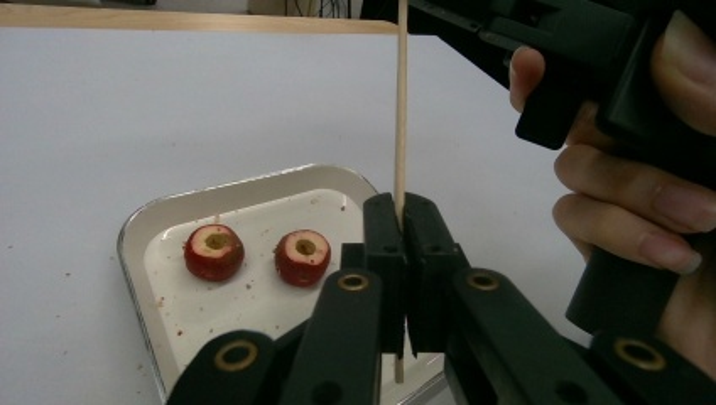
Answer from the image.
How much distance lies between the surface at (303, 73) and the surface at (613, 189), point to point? 32 cm
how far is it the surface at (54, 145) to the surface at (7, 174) 3 cm
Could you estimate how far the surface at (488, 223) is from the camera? 29 cm
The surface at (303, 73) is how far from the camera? 37 cm
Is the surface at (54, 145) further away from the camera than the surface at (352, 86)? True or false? False
